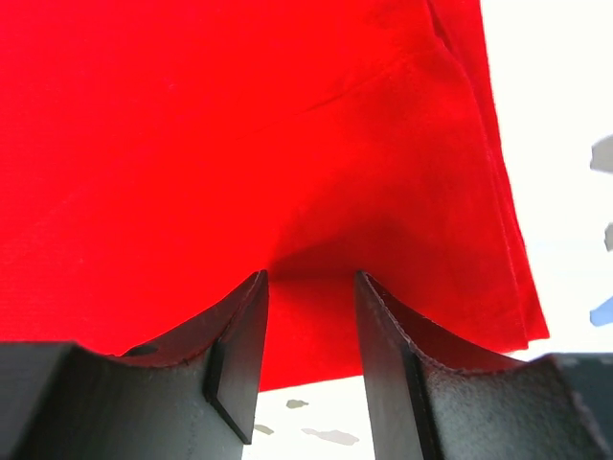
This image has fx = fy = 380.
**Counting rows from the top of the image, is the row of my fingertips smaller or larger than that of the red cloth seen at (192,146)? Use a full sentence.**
The row number is larger for the fingertips.

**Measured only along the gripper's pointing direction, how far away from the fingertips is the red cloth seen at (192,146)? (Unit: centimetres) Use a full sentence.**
To be level with the red cloth, the gripper must still advance 3.7 cm.

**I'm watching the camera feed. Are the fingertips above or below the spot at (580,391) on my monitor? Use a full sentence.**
The fingertips appear above the spot at (580,391) in the photo.

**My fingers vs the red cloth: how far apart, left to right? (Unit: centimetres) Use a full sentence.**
Relative to the jaws, the side-to-side position of the red cloth is 4.5 cm left.

